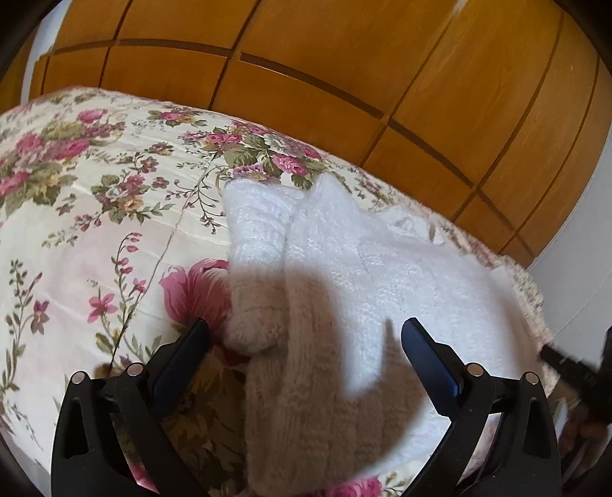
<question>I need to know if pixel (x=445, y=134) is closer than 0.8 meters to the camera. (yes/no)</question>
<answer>Yes.</answer>
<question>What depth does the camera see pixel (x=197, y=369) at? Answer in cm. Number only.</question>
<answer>9.5</answer>
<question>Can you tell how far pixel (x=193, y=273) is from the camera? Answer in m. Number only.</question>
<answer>0.130</answer>
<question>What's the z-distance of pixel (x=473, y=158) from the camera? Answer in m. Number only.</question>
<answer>0.520</answer>
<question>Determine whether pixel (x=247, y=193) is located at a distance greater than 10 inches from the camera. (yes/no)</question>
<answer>No.</answer>
